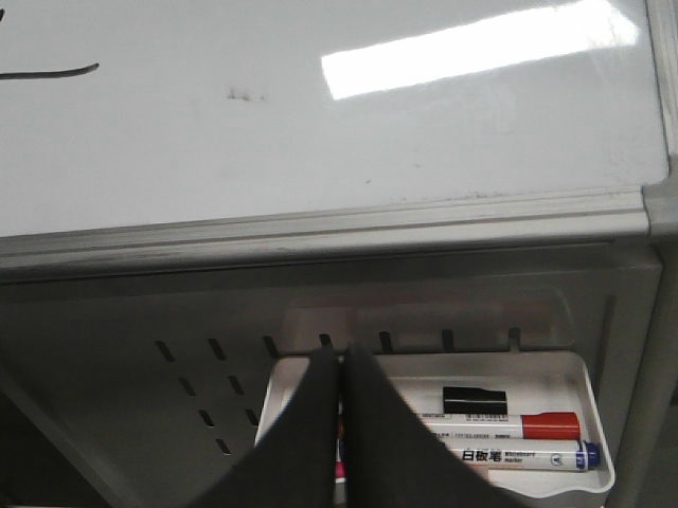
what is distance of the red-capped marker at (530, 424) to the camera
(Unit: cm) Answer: 30.4cm.
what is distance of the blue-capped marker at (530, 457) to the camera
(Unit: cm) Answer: 29.2cm.
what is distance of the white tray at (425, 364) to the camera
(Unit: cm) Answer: 34.4cm.
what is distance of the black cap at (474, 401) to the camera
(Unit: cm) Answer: 32.1cm.
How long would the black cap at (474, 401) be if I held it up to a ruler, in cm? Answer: 3.7cm.
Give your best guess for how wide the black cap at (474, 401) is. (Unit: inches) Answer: 0.6in.
